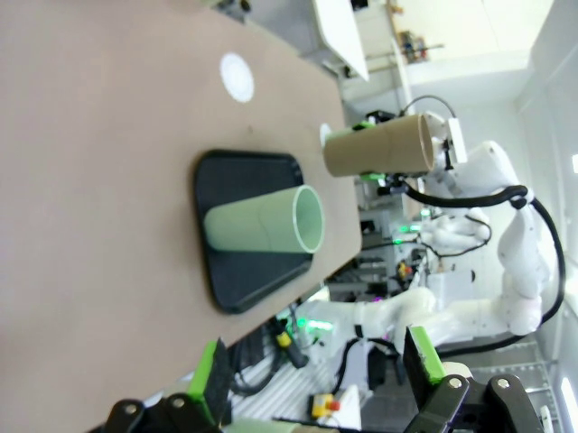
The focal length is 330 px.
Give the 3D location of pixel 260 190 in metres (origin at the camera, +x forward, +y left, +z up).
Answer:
(0.609, 0.054, 0.057)

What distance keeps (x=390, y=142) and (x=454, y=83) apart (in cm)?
354.2

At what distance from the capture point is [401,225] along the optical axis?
8.032ft

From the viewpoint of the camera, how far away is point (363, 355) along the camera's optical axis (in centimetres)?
234.1

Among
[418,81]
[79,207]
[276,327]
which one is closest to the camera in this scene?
[79,207]

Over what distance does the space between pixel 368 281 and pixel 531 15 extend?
3719 millimetres

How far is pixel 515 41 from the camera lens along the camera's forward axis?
9.188 feet

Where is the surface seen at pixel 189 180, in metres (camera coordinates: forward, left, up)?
(0.458, 0.145, 0.059)

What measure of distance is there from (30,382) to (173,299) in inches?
8.77

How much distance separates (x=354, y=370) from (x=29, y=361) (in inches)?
88.95

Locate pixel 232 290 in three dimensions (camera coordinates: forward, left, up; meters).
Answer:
(0.518, 0.092, -0.110)

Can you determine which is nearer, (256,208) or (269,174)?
(256,208)

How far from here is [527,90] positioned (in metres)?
3.227

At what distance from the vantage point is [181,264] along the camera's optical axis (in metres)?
0.432

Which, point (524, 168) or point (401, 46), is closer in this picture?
point (401, 46)

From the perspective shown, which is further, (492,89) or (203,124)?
(492,89)

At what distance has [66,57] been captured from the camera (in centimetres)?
28.3

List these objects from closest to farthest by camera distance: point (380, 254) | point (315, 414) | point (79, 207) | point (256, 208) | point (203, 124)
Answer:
point (79, 207) < point (256, 208) < point (203, 124) < point (315, 414) < point (380, 254)

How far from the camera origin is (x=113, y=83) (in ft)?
1.137

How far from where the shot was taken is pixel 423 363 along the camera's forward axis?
114 millimetres

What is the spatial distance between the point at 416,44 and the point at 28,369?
4273 mm

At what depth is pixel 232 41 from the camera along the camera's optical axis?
57.2 centimetres

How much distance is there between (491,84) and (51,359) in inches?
170.26
